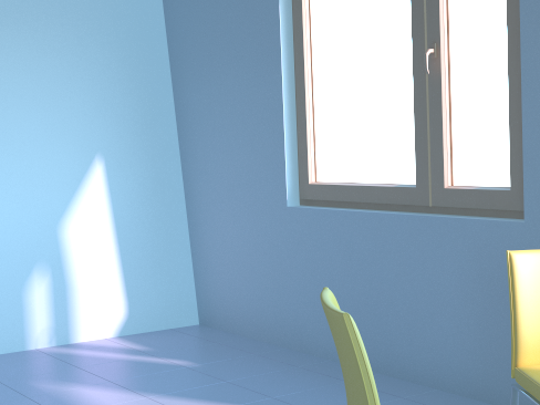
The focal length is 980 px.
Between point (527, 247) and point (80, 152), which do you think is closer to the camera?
point (527, 247)

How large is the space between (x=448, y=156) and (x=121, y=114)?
7.06 feet

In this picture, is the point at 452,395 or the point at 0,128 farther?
the point at 0,128

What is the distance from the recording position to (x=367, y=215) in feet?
14.1

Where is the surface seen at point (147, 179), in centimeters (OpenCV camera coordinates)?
(-69, -13, 551)

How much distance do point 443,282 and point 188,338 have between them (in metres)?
1.75

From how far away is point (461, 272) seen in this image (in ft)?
12.7

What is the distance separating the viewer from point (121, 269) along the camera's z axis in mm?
5364

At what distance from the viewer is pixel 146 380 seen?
14.3ft

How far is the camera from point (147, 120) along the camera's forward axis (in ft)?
18.2

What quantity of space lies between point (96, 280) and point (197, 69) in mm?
1282

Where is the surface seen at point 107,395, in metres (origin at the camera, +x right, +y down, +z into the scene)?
(-0.68, 0.81, 4.12)

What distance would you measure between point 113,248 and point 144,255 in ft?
0.63

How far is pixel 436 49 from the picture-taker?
13.0 feet

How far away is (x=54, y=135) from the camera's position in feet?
17.1

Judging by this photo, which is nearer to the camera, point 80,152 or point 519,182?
point 519,182

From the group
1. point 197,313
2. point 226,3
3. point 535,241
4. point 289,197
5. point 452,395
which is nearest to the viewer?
point 535,241

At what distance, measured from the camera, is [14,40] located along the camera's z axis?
16.9ft

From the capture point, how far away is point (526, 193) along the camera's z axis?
358 centimetres

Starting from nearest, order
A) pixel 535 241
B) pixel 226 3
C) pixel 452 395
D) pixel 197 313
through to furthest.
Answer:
pixel 535 241, pixel 452 395, pixel 226 3, pixel 197 313

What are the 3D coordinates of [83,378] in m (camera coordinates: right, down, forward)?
(-0.85, 0.80, 4.42)

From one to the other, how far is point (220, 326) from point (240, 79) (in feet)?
4.50

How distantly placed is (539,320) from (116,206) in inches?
119
